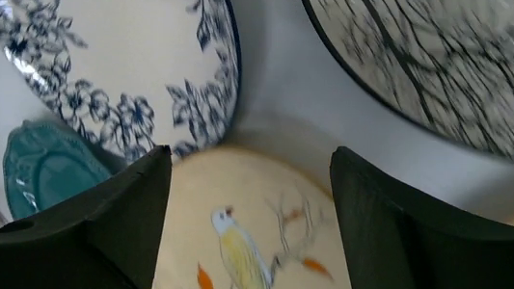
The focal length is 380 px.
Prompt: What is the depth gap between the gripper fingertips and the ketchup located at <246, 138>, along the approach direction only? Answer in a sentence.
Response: This photo doesn't show any ketchup.

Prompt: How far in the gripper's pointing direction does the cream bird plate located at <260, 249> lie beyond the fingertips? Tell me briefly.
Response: The cream bird plate located at <260, 249>: 0.9 centimetres.

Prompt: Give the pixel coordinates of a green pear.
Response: I can't tell, because I don't see any green pear.

